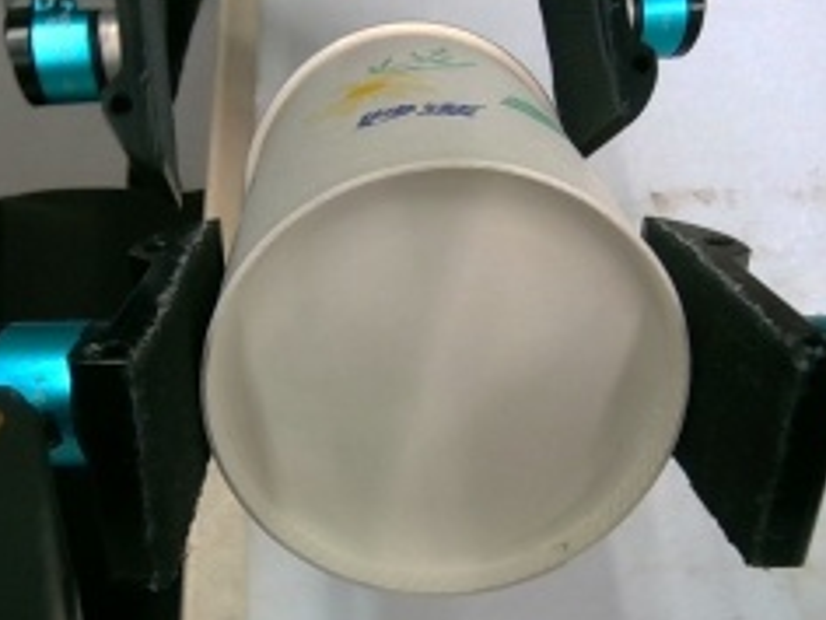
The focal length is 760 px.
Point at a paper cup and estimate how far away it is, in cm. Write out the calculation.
Position in the image: (446, 380)
Endpoints: (217, 459), (606, 197)
Apparent size = √((606 - 217)² + (459 - 197)²) = 469 px
Physical size ≈ 5.2 cm
Distance from the camera = focal length × physical size / apparent size = 760 × 5.2 / 469 = 8.4 cm
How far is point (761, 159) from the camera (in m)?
0.277
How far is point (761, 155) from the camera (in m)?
0.277
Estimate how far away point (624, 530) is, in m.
0.203
